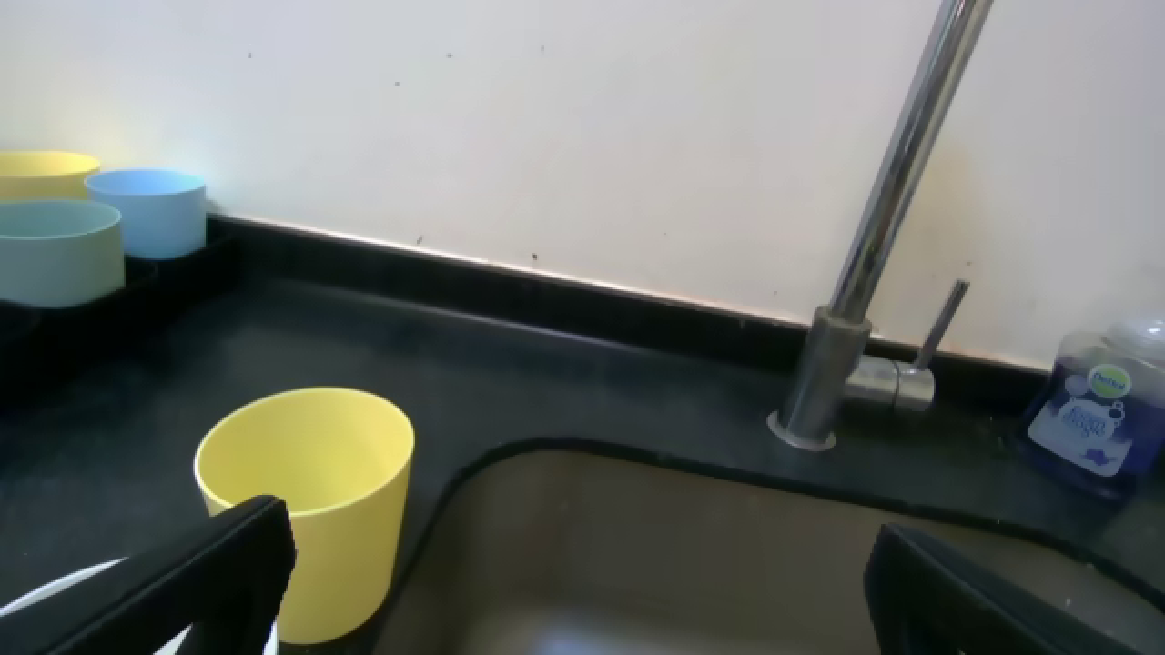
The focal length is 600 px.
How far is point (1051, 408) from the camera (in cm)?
43.3
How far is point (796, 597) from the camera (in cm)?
36.2
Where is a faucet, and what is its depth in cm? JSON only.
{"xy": [894, 217], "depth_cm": 35.5}
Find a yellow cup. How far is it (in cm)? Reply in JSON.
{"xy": [312, 483], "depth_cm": 26.7}
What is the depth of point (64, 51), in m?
0.48
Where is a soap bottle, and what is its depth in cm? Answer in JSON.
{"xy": [1102, 401], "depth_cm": 40.4}
